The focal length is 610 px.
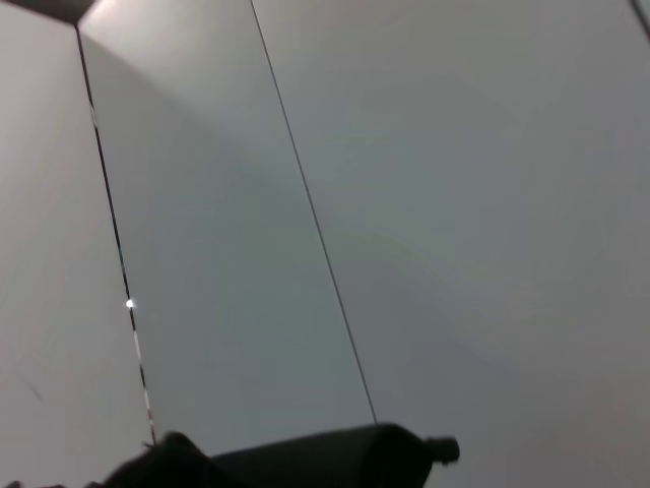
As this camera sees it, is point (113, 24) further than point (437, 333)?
Yes

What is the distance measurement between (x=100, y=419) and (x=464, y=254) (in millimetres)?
500

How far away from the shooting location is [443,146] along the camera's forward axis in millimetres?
549

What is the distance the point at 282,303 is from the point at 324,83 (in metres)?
0.235

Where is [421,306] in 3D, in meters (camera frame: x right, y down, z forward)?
(0.082, 0.056, 0.556)

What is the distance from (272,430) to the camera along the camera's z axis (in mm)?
668

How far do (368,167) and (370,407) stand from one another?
0.230 meters

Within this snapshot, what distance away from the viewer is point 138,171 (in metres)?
0.827

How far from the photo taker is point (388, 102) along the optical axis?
58.8 cm

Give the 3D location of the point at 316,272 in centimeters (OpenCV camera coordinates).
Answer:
(-1.6, 2.9, 63.1)

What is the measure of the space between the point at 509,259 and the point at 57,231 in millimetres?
572

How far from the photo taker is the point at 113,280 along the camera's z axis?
0.824 m

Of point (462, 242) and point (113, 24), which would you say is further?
point (113, 24)

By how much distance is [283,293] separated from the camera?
65.7cm

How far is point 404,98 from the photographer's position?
1.894 feet

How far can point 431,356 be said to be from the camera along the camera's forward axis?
1.806 feet

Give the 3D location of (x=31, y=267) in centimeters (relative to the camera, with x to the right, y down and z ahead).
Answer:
(-36.4, 2.8, 75.5)

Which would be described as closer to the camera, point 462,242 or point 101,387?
point 462,242

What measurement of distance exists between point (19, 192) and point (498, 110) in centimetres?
58.8

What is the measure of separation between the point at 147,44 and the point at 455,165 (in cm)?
50.2

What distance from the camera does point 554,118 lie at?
49.0 cm
